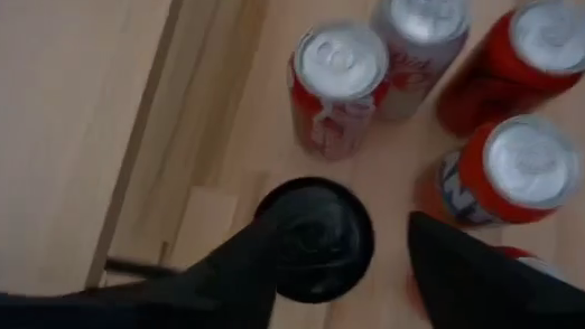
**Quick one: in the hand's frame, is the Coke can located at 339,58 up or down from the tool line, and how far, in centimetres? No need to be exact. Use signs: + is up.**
4

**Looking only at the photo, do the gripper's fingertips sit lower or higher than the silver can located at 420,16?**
lower

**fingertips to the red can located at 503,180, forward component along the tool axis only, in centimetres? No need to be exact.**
9

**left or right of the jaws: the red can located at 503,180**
right

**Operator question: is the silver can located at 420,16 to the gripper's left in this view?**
nope

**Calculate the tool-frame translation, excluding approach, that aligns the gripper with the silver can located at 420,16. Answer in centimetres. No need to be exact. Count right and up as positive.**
[6, 7]

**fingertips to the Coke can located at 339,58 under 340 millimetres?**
yep

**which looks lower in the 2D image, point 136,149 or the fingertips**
the fingertips

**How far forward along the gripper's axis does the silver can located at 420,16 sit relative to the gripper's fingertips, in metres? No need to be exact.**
0.15

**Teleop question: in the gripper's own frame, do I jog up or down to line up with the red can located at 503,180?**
down

